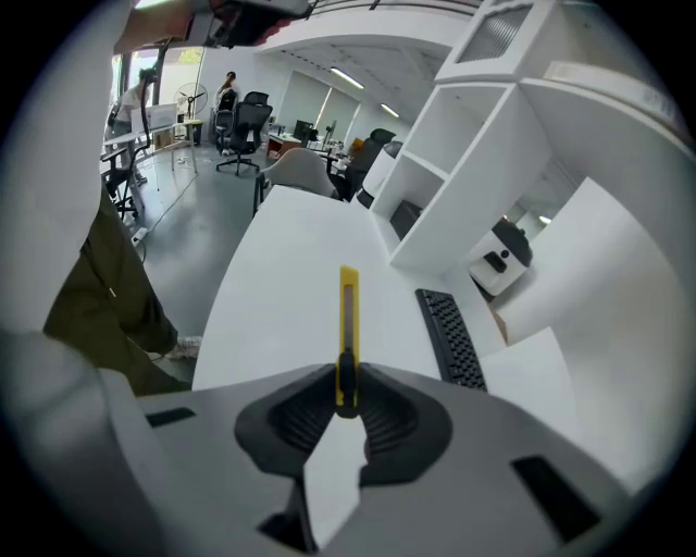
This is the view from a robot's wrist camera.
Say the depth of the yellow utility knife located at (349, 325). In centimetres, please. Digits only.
11.3

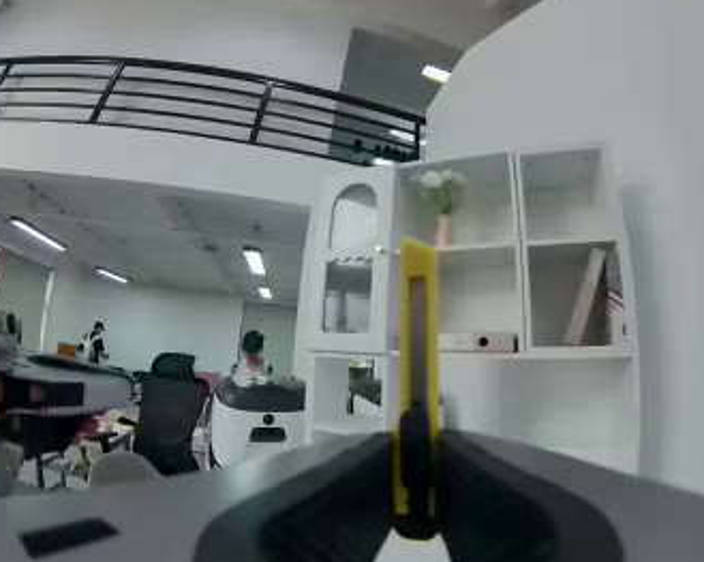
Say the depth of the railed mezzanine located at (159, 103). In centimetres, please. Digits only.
267.8

